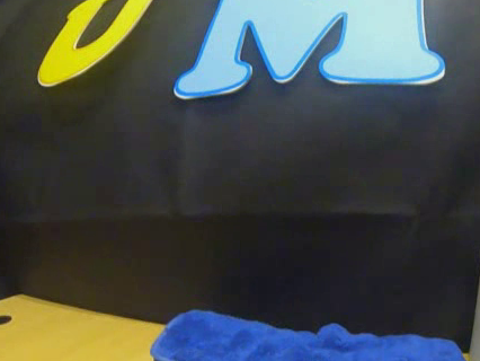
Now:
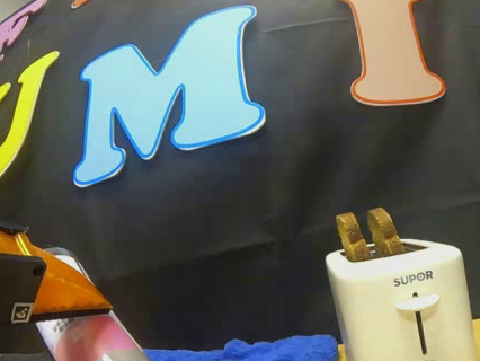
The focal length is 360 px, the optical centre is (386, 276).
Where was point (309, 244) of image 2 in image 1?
[455, 229]
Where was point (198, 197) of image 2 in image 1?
[338, 142]
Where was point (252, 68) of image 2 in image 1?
[432, 17]
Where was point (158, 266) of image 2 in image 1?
[258, 214]
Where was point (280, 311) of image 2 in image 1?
[396, 301]
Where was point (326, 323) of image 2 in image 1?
[452, 325]
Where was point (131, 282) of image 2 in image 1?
[216, 224]
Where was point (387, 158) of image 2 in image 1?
out of view
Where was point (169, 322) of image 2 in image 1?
[247, 283]
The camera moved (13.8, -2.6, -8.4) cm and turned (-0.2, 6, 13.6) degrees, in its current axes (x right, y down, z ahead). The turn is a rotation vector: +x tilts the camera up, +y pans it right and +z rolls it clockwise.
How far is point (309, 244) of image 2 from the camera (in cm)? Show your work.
Same point in image 1: (455, 229)
Lens distortion: too large to triangulate
Depth ≈ 51.8 cm
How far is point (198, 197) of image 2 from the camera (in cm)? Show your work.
Same point in image 1: (338, 142)
Lens distortion: too large to triangulate
Depth ≈ 46.9 cm
